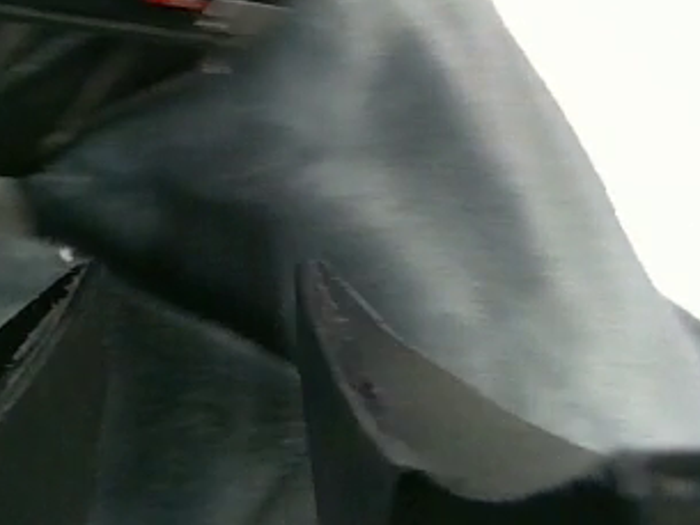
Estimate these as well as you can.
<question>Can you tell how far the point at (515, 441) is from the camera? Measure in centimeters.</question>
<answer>7.9</answer>
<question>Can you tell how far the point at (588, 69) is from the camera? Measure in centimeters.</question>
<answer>33.2</answer>
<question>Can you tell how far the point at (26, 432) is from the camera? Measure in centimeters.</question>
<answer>8.7</answer>
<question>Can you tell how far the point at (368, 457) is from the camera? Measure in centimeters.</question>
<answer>7.6</answer>
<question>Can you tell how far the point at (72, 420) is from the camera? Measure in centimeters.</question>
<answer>10.8</answer>
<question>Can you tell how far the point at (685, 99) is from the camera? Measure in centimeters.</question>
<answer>33.5</answer>
